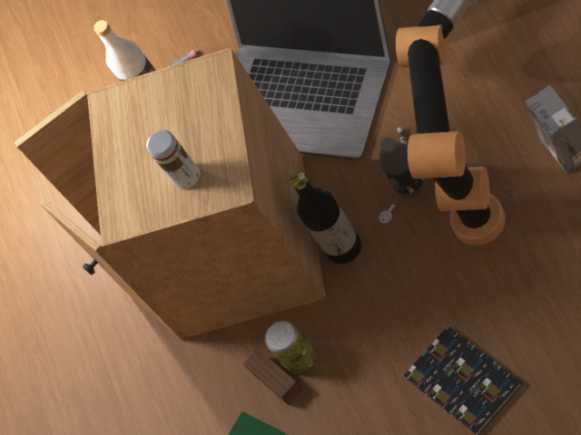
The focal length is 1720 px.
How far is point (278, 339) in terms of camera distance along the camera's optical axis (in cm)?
329.0

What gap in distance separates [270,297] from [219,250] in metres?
0.23

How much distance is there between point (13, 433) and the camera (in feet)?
11.58

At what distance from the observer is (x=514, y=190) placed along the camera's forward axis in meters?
3.41

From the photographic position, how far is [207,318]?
3.44 m

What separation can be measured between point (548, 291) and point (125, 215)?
0.82 metres

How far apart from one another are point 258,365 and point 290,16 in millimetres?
773

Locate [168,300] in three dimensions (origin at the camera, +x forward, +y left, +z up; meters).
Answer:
(3.353, 0.238, -0.162)

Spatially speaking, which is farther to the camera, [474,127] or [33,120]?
[33,120]

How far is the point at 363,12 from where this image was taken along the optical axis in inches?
140.35

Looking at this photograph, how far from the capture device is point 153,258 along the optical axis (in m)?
3.20

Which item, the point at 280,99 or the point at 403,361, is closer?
the point at 403,361

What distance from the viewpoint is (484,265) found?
11.015ft

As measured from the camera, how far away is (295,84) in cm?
368.1

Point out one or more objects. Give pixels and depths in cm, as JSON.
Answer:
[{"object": "bottle", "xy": [398, 168], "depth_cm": 338.0}, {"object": "laptop", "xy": [316, 68], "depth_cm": 368.3}]

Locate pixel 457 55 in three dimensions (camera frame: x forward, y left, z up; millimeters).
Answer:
(3597, -348, 338)

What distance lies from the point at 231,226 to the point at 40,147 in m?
0.46
